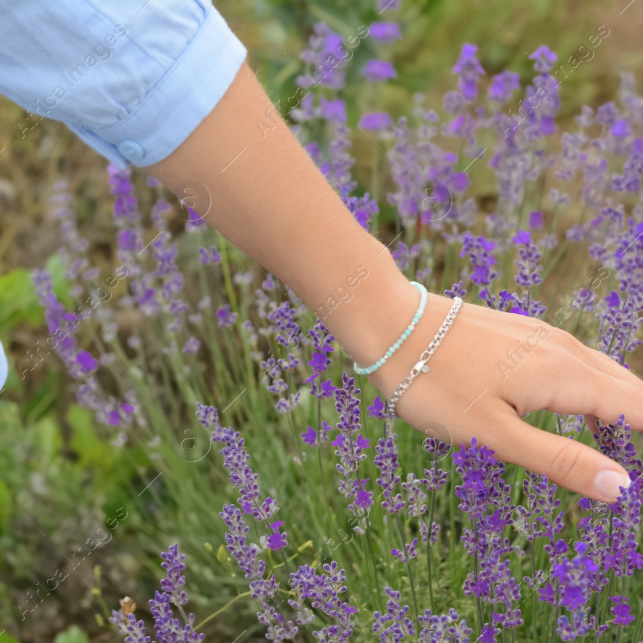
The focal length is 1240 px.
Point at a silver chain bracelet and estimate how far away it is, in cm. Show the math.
Position in the image: (423, 358)
Edge pixels: (388, 420), (461, 299)
Size in pixels = √((461 − 388)² + (420 − 299)²) = 141 px
Physical size ≈ 6.3 cm
Distance = focal length × physical size / size in pixels = 1240 × 6.3 / 141 = 55.4 cm
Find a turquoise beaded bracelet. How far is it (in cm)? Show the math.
Position in the image: (401, 337)
Edge pixels: (367, 374), (427, 290)
Size in pixels = √((427 − 367)² + (374 − 290)²) = 103 px
Physical size ≈ 4.8 cm
Distance = focal length × physical size / size in pixels = 1240 × 4.8 / 103 = 57.8 cm
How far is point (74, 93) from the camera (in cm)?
49.4
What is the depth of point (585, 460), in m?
0.54
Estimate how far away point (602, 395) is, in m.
0.55
